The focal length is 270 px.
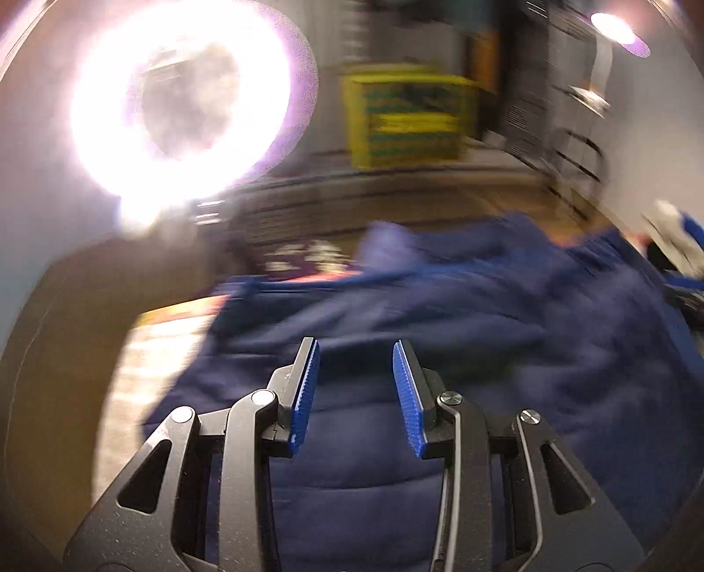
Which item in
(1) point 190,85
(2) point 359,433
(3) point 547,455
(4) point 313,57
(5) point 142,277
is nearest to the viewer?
(3) point 547,455

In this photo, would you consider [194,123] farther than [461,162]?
No

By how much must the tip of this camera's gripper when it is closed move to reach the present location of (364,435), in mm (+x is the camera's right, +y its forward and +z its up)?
(8, 17, -62)

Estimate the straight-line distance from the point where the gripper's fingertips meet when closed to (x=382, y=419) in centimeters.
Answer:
6.4

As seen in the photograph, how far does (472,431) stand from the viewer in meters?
0.06

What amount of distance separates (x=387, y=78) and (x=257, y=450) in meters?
0.75

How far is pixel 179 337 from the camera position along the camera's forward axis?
0.26 m

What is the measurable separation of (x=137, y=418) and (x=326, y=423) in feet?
0.71

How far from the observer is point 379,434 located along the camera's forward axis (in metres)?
0.15

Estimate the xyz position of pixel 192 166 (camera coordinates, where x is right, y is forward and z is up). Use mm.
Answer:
(-205, 284, 144)

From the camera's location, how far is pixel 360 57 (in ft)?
1.85

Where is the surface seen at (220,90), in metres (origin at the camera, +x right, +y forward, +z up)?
(-0.166, 0.254, 0.239)

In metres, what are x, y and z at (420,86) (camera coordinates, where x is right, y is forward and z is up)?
(0.181, 0.569, 0.507)

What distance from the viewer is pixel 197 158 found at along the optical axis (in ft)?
0.93

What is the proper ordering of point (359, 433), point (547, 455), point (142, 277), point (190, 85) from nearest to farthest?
point (547, 455) < point (359, 433) < point (190, 85) < point (142, 277)

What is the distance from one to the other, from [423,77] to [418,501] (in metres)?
0.81

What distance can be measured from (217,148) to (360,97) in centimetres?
46.3

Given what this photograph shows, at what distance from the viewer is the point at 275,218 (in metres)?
0.88

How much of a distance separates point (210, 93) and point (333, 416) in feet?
1.24

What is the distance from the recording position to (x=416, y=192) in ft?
3.40

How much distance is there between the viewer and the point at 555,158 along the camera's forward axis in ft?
3.12

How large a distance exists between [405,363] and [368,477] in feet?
0.30

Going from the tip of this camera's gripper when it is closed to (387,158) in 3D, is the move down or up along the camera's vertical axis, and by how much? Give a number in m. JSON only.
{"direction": "up", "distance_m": 0.373}

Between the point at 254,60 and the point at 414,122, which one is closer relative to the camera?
the point at 254,60

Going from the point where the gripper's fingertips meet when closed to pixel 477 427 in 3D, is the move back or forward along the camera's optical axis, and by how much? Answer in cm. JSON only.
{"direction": "back", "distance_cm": 7.1}

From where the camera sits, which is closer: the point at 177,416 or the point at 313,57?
the point at 177,416

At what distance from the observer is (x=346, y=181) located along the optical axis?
31.82 inches
